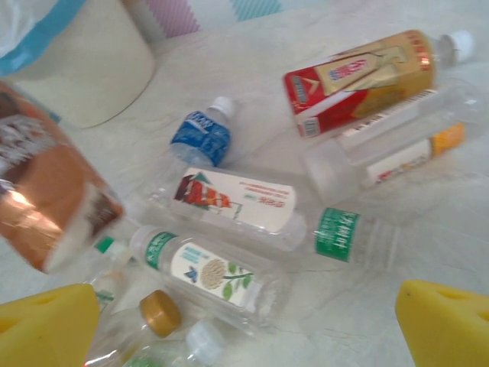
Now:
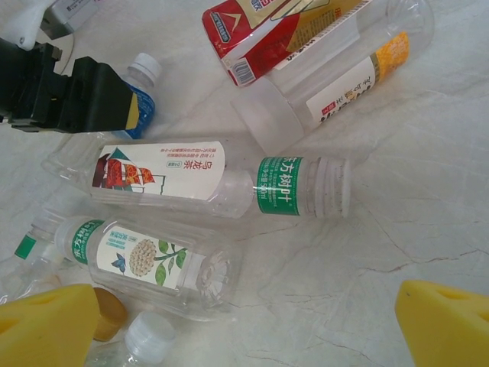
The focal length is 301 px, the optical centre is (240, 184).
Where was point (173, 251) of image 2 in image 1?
[241, 274]
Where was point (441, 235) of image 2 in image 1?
hidden
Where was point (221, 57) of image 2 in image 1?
[296, 113]
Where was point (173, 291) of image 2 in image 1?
[236, 307]
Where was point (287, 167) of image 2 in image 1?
[346, 220]
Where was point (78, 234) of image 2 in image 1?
[153, 242]
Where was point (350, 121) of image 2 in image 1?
[400, 187]
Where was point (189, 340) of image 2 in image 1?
[233, 351]
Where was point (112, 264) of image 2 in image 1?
[185, 274]
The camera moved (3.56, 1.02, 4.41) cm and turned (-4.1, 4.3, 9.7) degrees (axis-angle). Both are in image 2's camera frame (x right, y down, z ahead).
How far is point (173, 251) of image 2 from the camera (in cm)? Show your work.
Same point in image 1: (241, 274)
Lens distortion: small
Without the rotation = (241, 274) rotated by (4.1, -4.3, -9.7) degrees = (232, 252)
Disparity in x = 232 - 173 = 59 px
Pixels from centre = 232 - 240 = -8 px
Depth = (focal length * move right - pixels from centre * move ahead) / disparity = (301 * 3.56 - (-8) * 4.41) / 59 = (1071.56 - (-35.28)) / 59 = 1106.84 / 59 = 18.8 cm
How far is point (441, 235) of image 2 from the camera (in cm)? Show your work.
Same point in image 1: hidden, so can't triangulate
Depth ~ 18.8 cm
